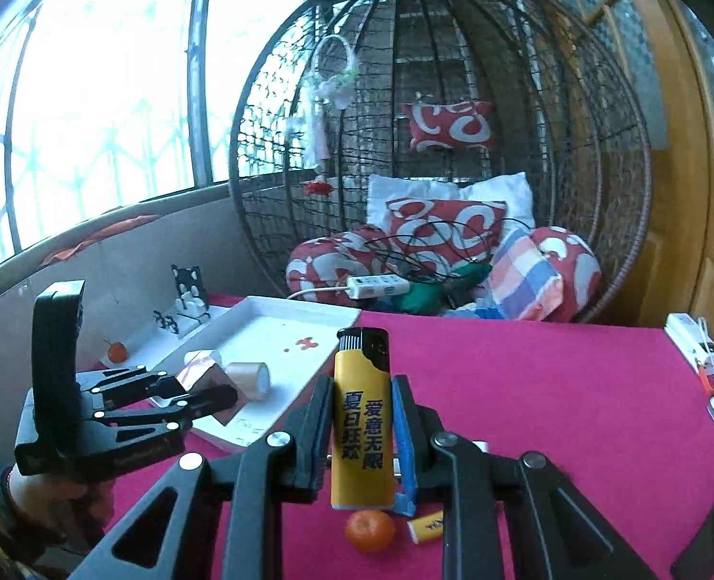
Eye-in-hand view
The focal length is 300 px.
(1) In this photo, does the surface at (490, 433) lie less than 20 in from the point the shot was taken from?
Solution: yep
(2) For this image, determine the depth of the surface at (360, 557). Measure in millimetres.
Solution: 167 mm
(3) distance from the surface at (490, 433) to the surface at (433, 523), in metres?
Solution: 0.130 m
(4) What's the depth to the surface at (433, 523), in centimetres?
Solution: 18.0 cm
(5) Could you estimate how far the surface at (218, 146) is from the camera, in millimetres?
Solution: 992 mm
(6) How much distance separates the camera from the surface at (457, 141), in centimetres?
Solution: 86.5 cm
